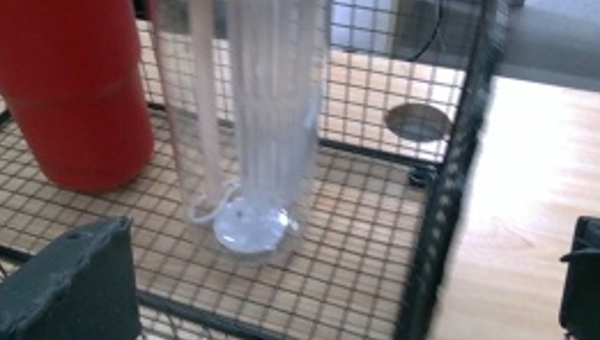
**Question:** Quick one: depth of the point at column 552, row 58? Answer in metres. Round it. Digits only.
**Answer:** 1.77

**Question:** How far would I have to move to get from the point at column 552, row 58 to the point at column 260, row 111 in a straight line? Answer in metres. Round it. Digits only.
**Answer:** 1.84

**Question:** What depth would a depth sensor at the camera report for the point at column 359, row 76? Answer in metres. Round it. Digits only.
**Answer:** 0.42

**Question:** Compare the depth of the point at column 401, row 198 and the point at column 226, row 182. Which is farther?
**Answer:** point at column 401, row 198

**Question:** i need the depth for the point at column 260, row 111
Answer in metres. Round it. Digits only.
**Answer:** 0.21

